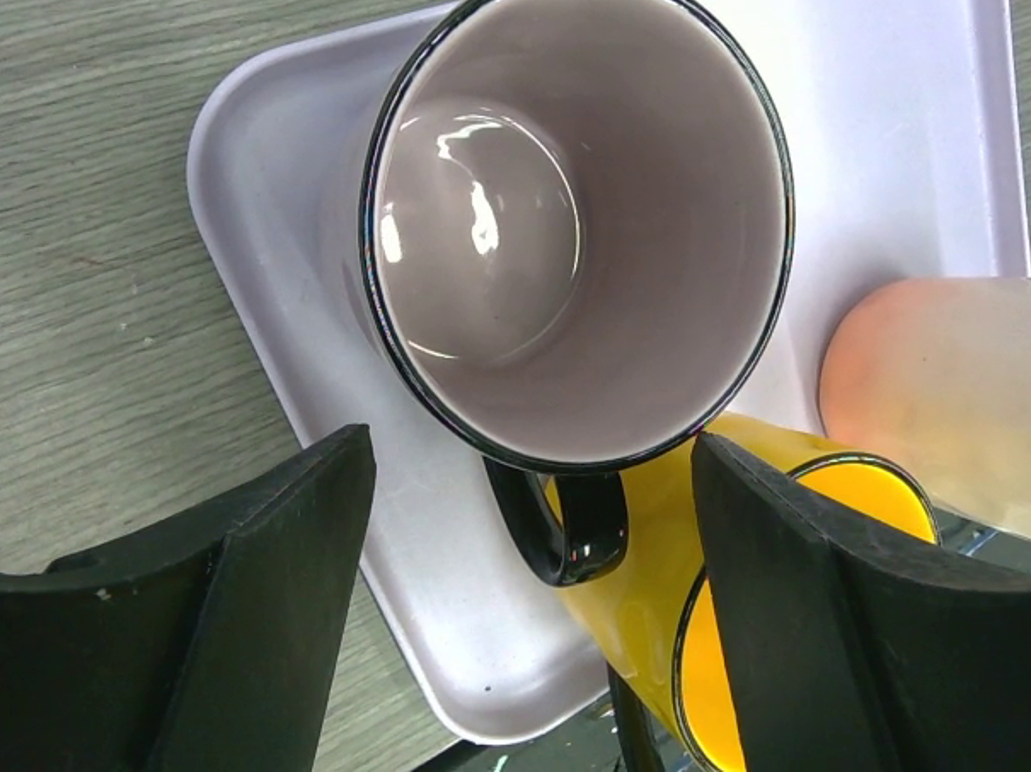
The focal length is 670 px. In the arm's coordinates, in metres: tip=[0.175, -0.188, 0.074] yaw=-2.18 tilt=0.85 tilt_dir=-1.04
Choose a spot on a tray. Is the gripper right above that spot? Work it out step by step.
Tray: at (878, 55)
Where the gripper would land: (531, 442)
Gap right in the image ≈ 0.169 m
Gap up in the image ≈ 0.124 m
Image right, in the arm's axes = (cos(yaw), sin(yaw)) = (cos(-2.18), sin(-2.18)) = (-0.572, -0.820)
Image up, in the arm's axes = (-sin(yaw), cos(yaw)) = (0.820, -0.572)
Move = gap right × image right + gap up × image up = 0.169 × (-0.572, -0.820) + 0.124 × (0.820, -0.572) = (0.005, -0.210) m
New position = tip + move = (0.175, -0.188) + (0.005, -0.210) = (0.180, -0.398) m
Length of the move = √(0.005² + (-0.210)²) = 0.210 m
Lined up (within 0.02 m)? 0.210 ≥ 0.02, so no
